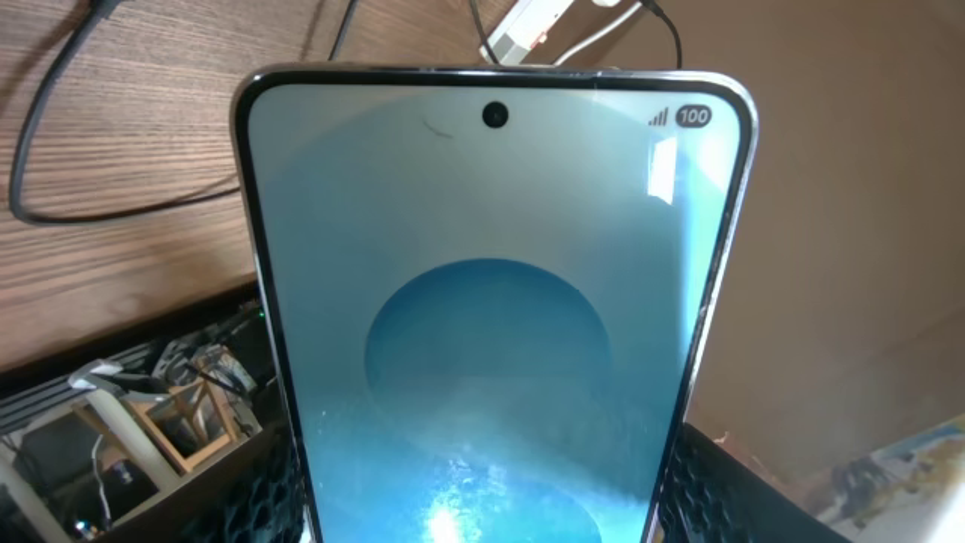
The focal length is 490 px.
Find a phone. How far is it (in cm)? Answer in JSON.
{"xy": [493, 208], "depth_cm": 7.1}
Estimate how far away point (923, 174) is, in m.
0.67
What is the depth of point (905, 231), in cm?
69.7
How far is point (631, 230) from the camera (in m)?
0.07
